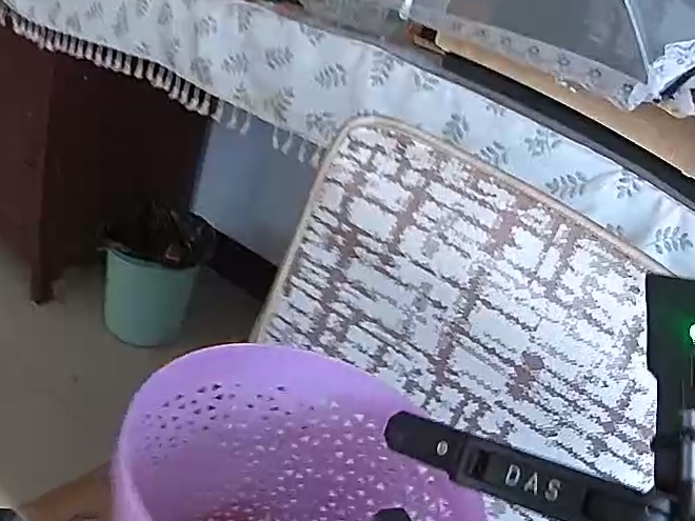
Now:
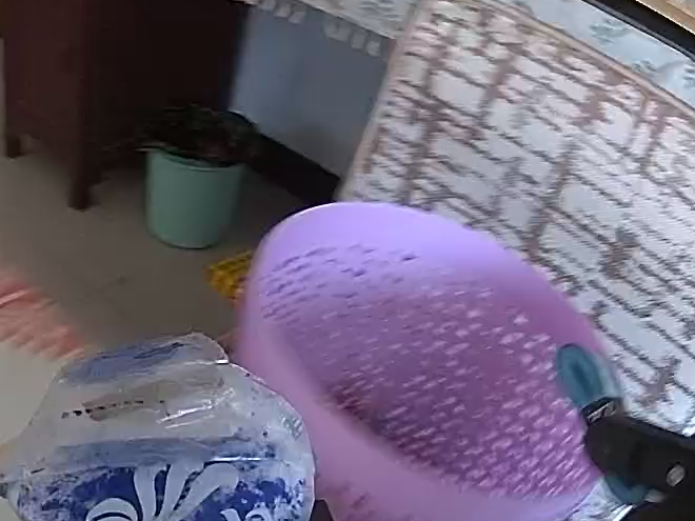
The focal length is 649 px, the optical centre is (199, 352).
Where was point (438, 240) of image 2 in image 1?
[320, 377]
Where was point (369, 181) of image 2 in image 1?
[288, 303]
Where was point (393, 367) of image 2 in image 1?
[287, 491]
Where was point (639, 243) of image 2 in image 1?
[545, 365]
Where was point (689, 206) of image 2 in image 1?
[596, 328]
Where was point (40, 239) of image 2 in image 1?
[0, 331]
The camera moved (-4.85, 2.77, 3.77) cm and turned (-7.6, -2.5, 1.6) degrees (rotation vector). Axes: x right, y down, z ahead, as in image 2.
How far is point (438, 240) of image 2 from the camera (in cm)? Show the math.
In image 1: (320, 377)
Lens distortion: too large to triangulate
Depth ≈ 38.4 cm
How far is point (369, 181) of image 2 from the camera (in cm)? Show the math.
In image 1: (288, 303)
Lens distortion: too large to triangulate
Depth ≈ 59.4 cm
